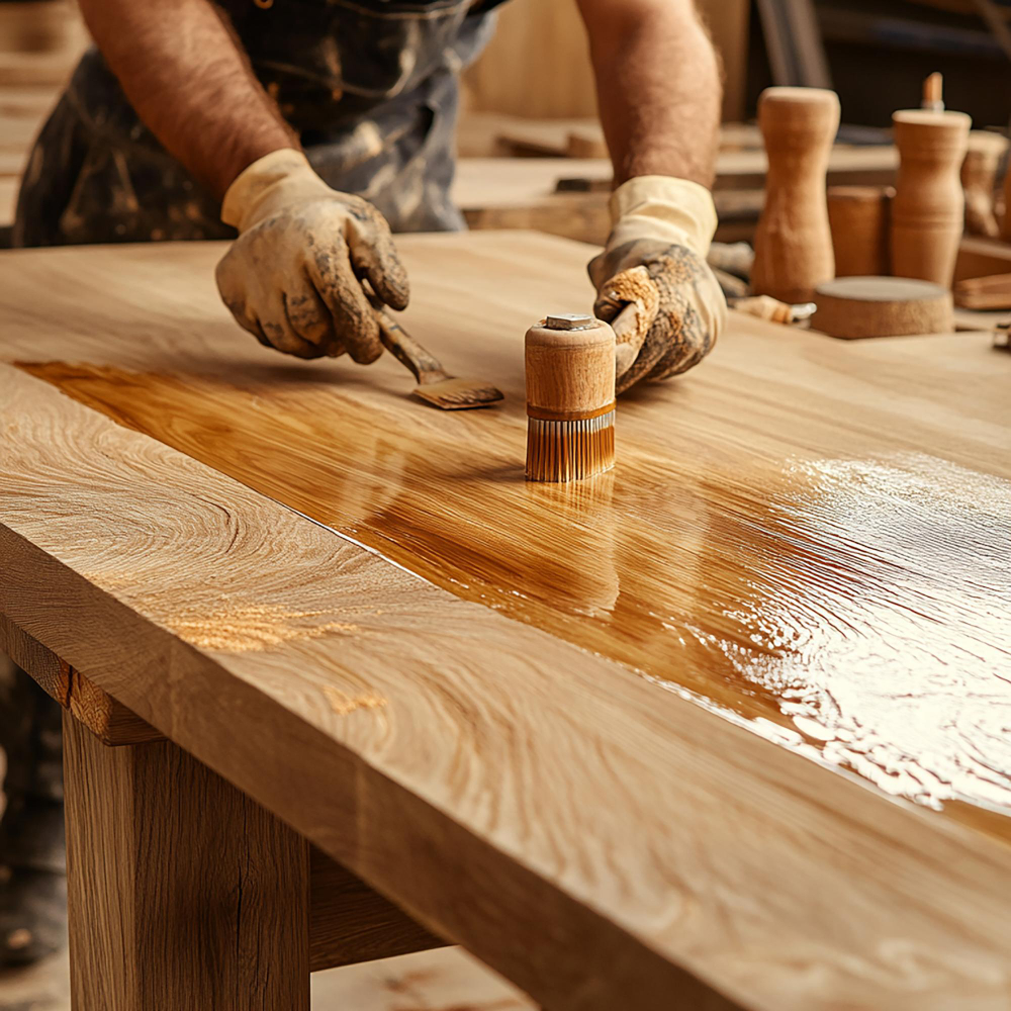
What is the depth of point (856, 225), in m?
2.180
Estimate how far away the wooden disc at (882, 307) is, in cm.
176.4
